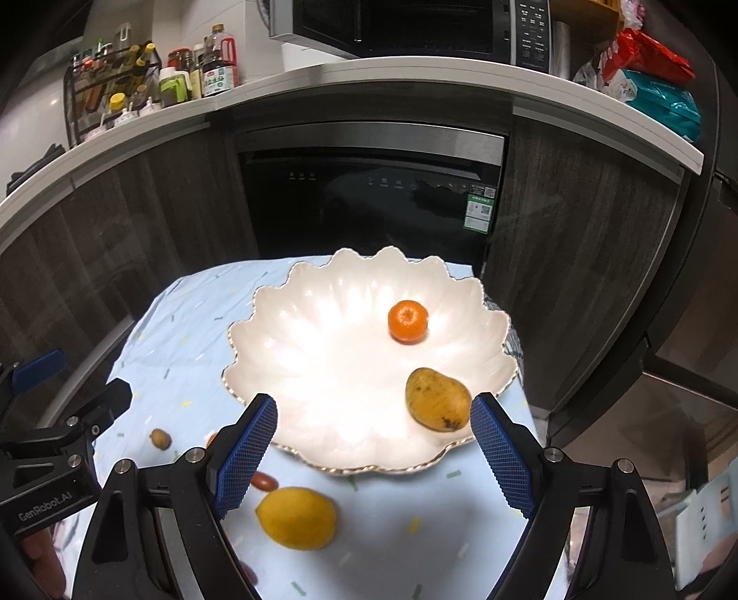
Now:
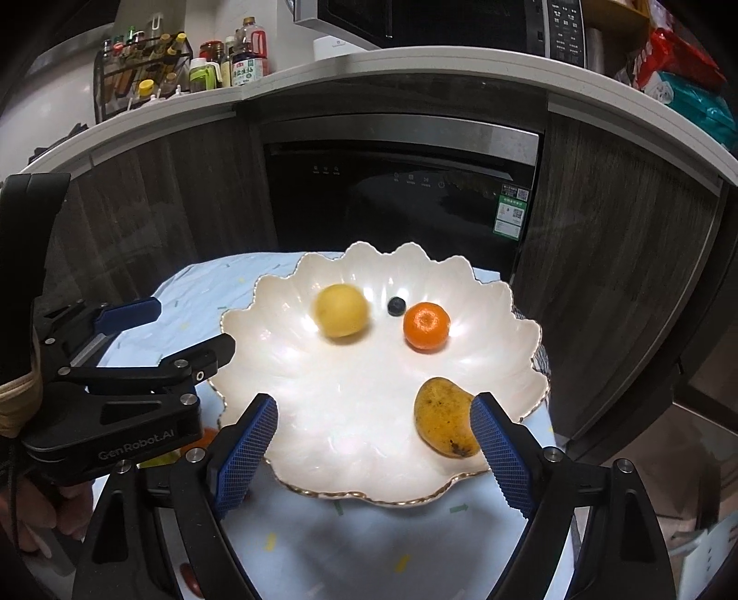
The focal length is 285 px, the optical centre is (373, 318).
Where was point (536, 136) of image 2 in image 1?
[501, 139]
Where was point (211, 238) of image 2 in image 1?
[194, 249]
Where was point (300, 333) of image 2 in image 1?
[298, 337]
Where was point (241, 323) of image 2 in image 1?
[246, 332]
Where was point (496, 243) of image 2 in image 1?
[466, 236]
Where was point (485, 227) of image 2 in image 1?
[456, 221]
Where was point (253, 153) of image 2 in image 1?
[228, 161]
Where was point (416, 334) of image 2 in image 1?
[399, 329]
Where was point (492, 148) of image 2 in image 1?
[459, 151]
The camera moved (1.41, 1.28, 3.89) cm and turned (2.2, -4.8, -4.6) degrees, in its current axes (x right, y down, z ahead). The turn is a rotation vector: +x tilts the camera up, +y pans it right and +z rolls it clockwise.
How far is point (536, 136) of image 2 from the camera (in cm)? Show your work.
Same point in image 1: (501, 139)
Lens distortion: too large to triangulate
Depth ~ 28.7 cm
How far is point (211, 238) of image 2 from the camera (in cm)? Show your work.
Same point in image 1: (194, 249)
Lens distortion: too large to triangulate
Depth ~ 59.7 cm
